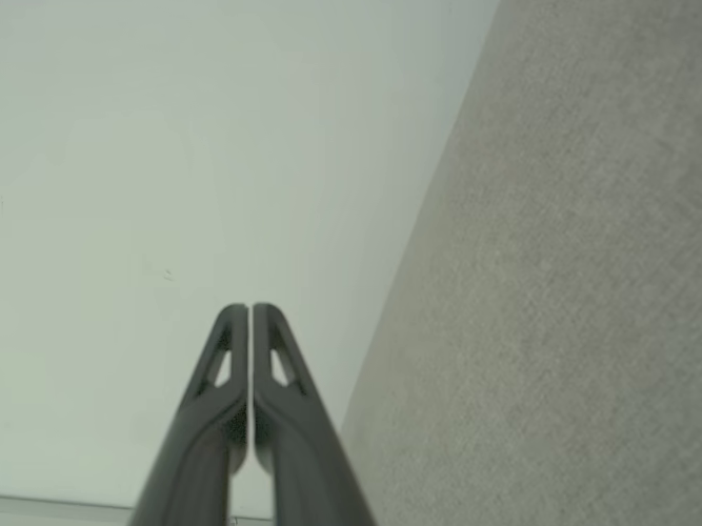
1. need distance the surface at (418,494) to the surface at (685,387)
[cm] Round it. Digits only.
21
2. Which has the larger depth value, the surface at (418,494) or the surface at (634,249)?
surface at (418,494)
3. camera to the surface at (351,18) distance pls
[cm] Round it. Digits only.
55
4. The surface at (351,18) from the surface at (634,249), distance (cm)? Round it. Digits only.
43
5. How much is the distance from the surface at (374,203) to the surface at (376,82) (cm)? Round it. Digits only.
15
